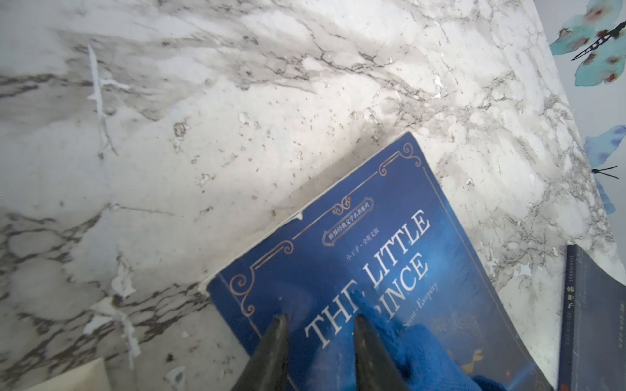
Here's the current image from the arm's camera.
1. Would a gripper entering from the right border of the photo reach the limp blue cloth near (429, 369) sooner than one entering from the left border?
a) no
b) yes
b
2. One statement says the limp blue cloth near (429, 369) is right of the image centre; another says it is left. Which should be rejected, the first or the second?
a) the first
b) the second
b
